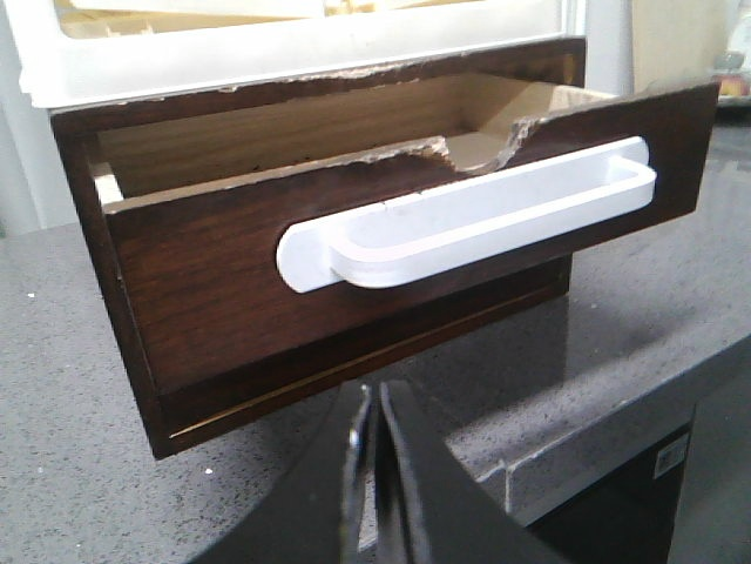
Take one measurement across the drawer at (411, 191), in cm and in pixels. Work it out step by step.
Physical span ~ 35.3 cm
Edge pixels: (101, 286), (714, 99)
Span in the image = sqrt((714 - 101)**2 + (286 - 99)**2) = 641 px
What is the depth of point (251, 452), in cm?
36.1
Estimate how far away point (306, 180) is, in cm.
23.2
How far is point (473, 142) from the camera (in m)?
0.49
